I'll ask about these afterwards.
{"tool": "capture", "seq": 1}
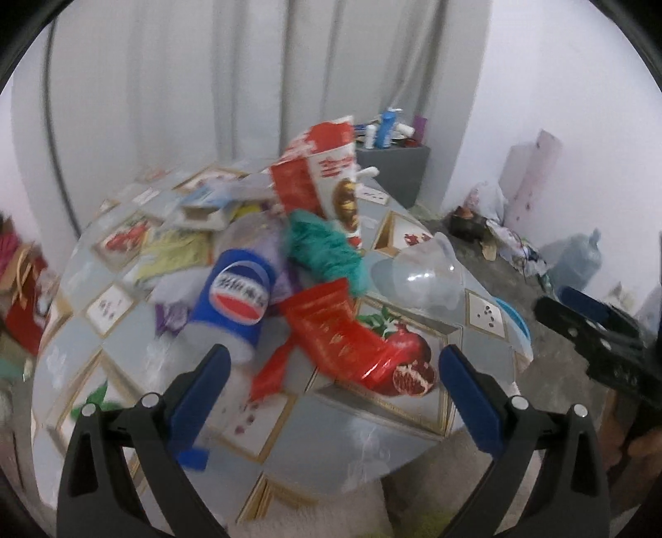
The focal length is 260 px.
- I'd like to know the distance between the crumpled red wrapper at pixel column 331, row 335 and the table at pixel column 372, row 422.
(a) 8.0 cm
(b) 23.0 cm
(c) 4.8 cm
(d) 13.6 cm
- a
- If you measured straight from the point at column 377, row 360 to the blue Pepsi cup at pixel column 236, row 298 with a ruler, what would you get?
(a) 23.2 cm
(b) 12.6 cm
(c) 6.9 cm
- b
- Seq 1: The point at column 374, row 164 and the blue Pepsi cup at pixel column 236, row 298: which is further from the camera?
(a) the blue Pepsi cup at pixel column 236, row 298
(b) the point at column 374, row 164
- b
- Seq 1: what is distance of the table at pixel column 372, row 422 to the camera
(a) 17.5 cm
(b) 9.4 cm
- a
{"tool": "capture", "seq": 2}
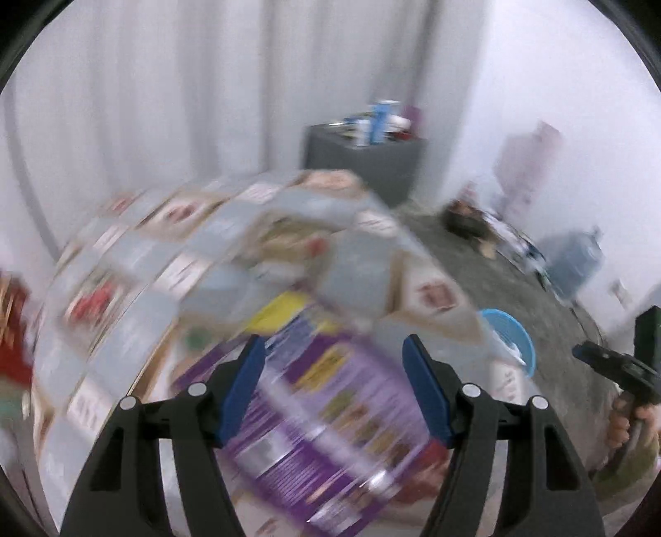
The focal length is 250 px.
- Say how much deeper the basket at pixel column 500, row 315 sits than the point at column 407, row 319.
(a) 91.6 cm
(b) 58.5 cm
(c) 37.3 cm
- c
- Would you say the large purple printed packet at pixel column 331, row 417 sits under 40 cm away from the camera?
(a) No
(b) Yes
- b
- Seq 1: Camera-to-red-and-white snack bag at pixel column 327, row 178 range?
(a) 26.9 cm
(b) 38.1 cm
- a
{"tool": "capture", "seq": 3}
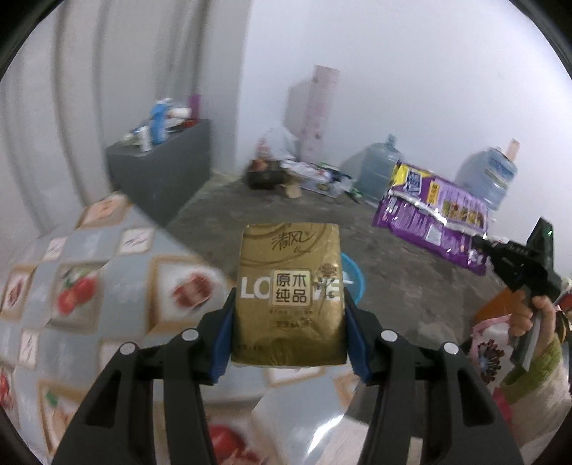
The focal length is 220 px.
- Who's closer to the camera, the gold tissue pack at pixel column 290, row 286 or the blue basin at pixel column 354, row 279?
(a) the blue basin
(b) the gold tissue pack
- b
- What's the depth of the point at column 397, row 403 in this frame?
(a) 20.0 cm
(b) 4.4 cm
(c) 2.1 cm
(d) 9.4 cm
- b
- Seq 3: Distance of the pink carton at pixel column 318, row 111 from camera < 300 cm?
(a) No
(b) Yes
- b
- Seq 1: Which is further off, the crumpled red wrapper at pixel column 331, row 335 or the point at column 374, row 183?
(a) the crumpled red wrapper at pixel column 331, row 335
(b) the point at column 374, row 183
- b
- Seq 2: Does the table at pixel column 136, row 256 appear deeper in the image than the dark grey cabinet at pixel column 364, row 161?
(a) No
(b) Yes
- a
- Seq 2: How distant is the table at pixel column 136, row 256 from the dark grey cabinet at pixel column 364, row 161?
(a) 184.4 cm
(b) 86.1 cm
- b
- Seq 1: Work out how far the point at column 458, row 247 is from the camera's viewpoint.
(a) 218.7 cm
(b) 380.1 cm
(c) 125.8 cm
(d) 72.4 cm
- c
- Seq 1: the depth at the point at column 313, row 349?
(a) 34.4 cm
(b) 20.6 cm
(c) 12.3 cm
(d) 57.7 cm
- b
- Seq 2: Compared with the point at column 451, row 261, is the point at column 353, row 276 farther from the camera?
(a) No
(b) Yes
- a
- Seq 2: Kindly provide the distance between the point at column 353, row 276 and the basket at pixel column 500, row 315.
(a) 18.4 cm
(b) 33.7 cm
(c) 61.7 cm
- c
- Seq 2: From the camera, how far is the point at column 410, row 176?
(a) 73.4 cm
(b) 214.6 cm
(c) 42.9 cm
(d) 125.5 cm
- d
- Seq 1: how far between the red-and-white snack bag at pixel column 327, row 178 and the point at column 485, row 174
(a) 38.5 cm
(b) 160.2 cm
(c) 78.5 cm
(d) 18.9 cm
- b
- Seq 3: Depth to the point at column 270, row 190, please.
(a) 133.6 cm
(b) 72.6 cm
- a
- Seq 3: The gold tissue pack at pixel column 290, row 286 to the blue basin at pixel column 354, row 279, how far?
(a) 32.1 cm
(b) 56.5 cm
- b
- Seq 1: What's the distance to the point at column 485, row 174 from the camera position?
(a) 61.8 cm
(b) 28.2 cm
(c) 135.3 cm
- c
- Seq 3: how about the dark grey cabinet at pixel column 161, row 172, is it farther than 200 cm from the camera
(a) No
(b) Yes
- a
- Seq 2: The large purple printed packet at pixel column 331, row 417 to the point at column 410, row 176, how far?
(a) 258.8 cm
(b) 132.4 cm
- b
